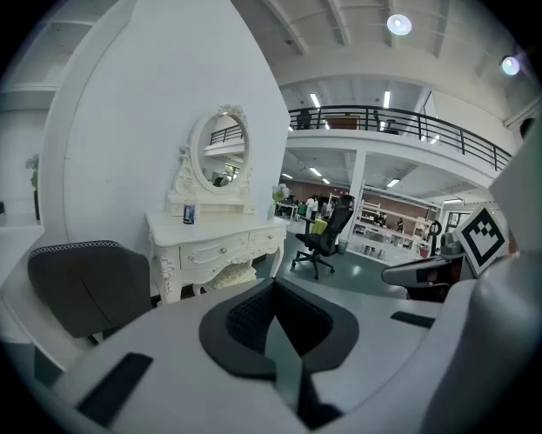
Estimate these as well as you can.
Prompt: Tell me the distance between the camera and the stool at [227, 276].
Options: 0.779 m | 1.139 m
Response: 0.779 m

Prompt: Give me the range from the camera to the surface at [355, 180].
Options: 1.420 m | 2.671 m | 5.026 m
Response: 2.671 m

Prompt: Find the depth of the surface at [314, 110].
Options: 3.127 m | 1.791 m
Response: 3.127 m

